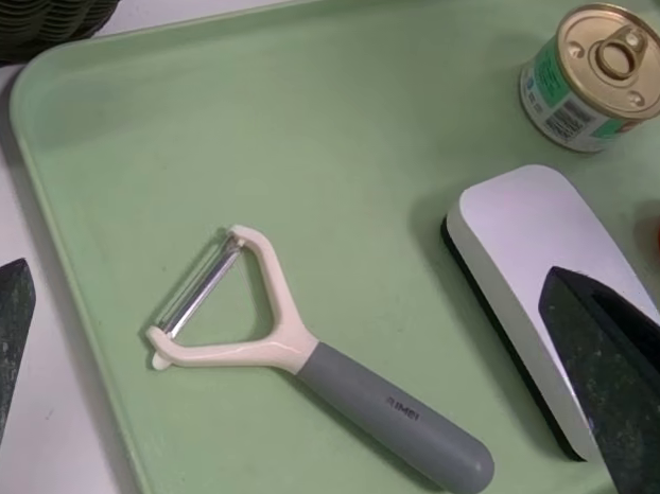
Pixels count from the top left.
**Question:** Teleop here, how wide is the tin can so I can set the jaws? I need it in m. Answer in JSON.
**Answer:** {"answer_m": 0.073}

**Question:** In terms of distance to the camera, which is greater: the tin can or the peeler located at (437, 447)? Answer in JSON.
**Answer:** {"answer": "tin can"}

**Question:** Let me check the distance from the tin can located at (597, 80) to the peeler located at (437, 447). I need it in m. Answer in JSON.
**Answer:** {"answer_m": 0.197}

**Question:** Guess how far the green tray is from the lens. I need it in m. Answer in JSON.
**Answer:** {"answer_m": 0.323}

